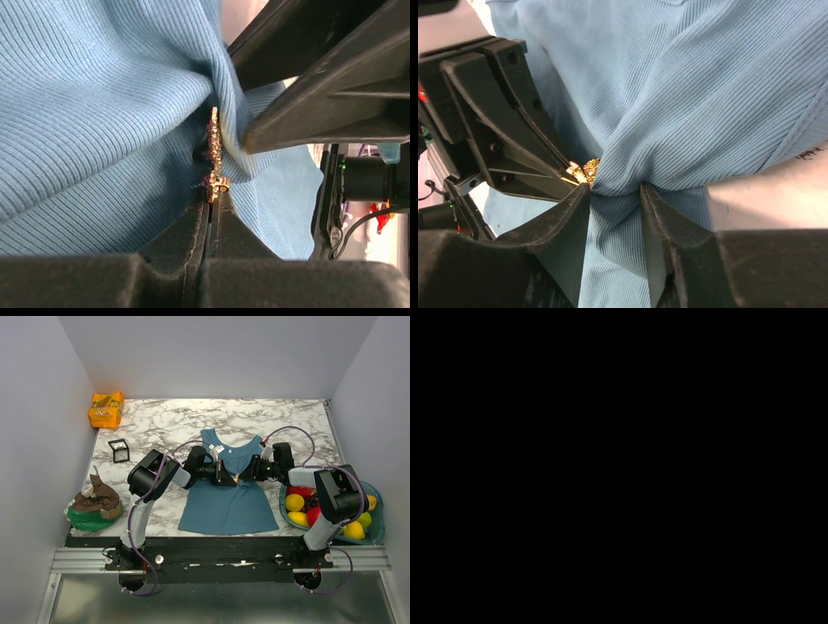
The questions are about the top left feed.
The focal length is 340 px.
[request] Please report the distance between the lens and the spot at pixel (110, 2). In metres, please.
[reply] 0.105 meters.
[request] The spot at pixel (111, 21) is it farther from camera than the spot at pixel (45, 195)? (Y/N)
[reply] Y.
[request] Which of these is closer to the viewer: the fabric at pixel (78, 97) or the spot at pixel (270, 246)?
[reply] The fabric at pixel (78, 97).
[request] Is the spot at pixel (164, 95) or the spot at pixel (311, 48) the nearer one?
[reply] The spot at pixel (164, 95).
